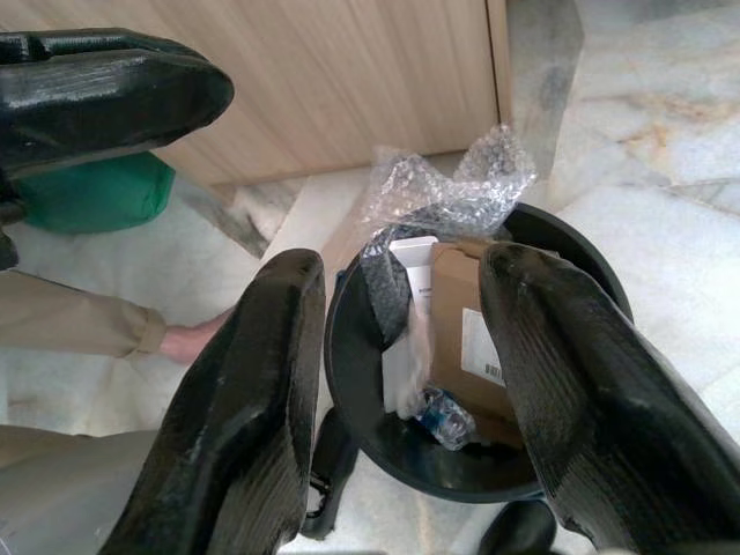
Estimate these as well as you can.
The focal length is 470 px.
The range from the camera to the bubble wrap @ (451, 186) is 44.0 centimeters.
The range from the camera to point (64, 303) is 64.4 centimeters.
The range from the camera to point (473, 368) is 50.7 centimeters.
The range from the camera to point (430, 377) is 53.7 centimeters.
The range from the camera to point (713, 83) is 69.4 centimeters.
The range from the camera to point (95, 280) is 108.6 centimeters.
